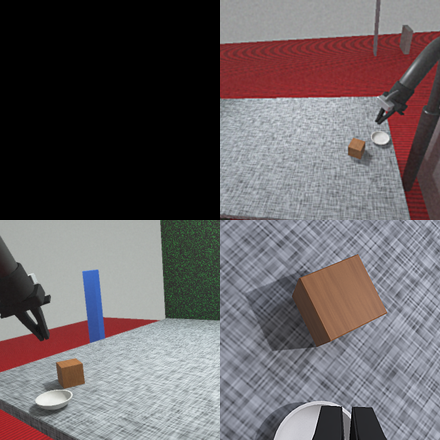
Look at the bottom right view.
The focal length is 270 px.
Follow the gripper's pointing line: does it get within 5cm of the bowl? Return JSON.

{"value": false}

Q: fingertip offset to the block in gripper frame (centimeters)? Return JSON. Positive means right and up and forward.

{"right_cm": 0.0, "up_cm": 2.6, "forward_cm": 12.0}

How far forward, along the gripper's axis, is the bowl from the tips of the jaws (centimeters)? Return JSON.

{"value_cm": 10.9}

